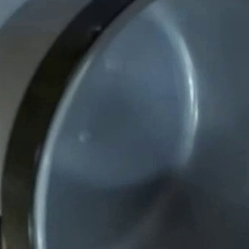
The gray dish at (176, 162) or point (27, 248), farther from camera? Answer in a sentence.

Between the gray dish at (176, 162) and point (27, 248), the one lying at greater depth is the gray dish at (176, 162).

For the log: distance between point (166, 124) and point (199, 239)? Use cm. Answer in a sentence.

The segment joining point (166, 124) and point (199, 239) has a length of 4 cm.

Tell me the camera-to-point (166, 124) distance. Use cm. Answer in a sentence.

From the viewpoint of this photo, point (166, 124) is 23 cm away.

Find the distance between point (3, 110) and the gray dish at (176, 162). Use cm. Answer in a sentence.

Point (3, 110) and the gray dish at (176, 162) sit about 9 cm from each other.

